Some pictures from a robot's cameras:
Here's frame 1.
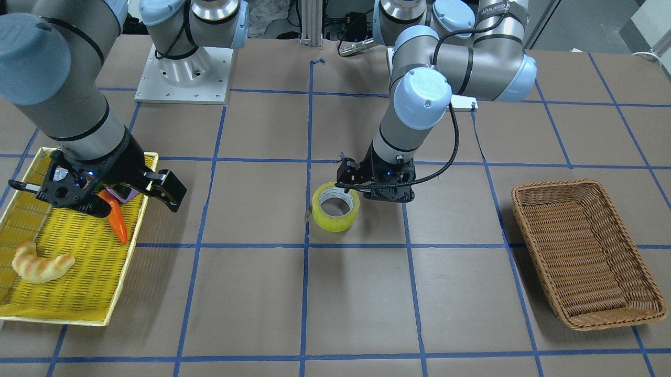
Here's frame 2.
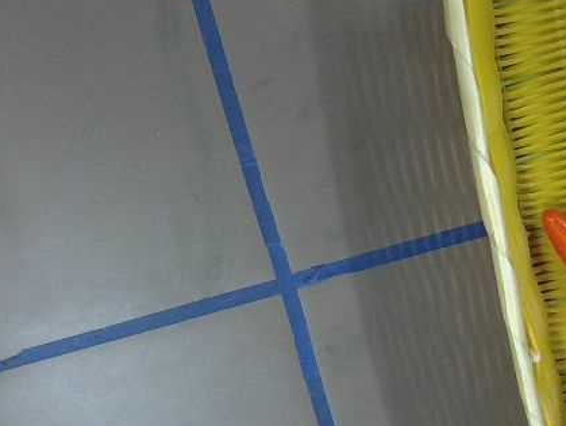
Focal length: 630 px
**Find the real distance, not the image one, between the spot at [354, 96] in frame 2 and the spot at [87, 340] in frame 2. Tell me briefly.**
Somewhere around 22.0 cm.

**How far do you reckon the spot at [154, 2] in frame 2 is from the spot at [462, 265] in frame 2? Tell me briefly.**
Somewhere around 23.6 cm.

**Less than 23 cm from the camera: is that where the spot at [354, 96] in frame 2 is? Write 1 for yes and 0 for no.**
0

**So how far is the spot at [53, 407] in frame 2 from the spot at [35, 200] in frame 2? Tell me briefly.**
Looks like 13.3 cm.

